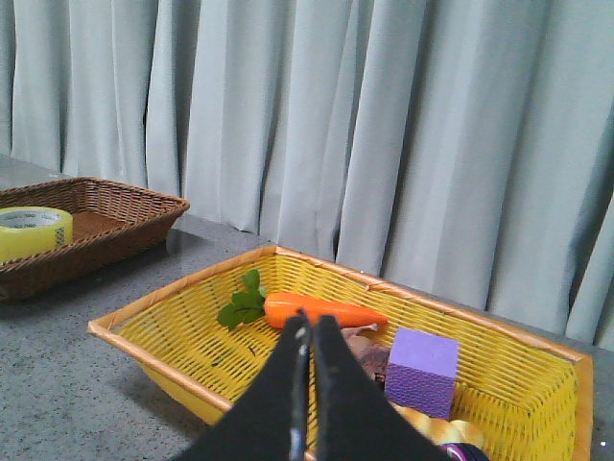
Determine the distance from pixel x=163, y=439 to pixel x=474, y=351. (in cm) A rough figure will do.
approx. 31 centimeters
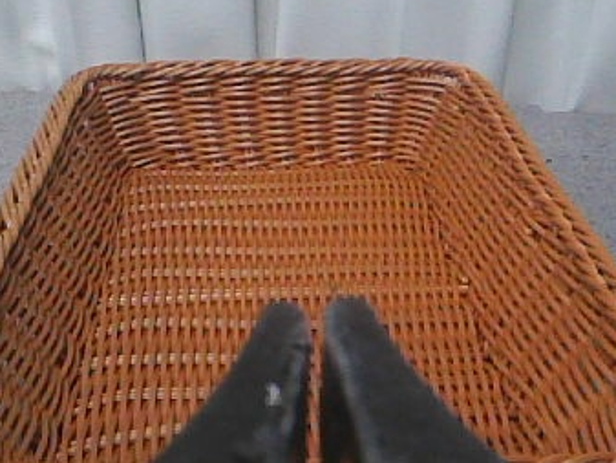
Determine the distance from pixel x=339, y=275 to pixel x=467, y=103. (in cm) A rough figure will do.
approx. 14 centimeters
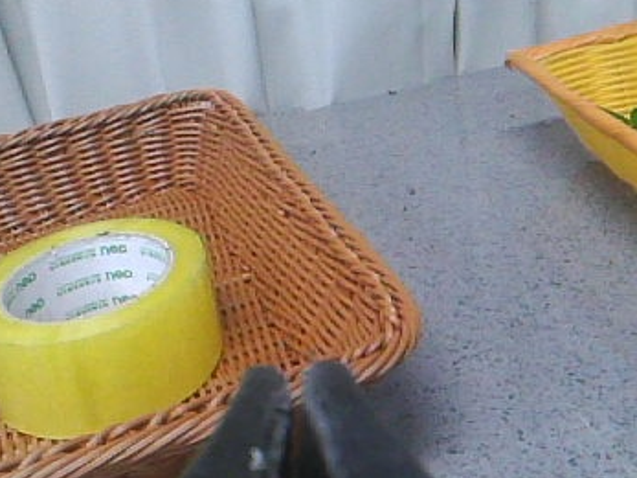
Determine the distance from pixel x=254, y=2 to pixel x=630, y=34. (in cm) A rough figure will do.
approx. 28 centimeters
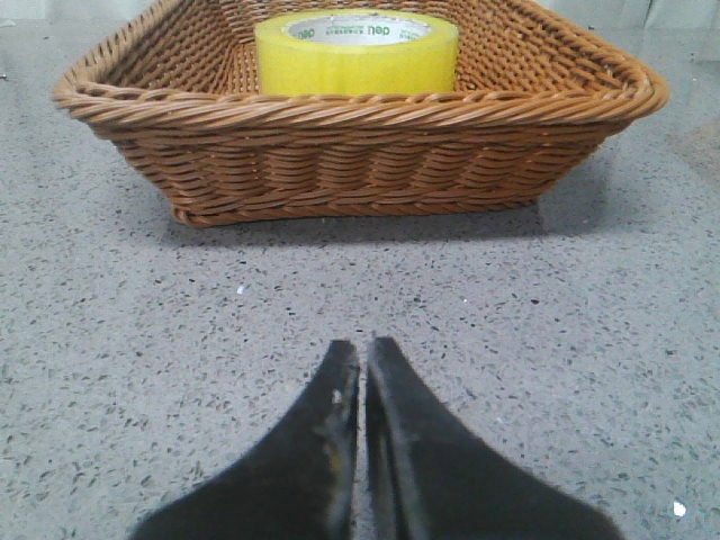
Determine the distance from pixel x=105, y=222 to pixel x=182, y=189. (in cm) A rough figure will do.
approx. 5 centimeters
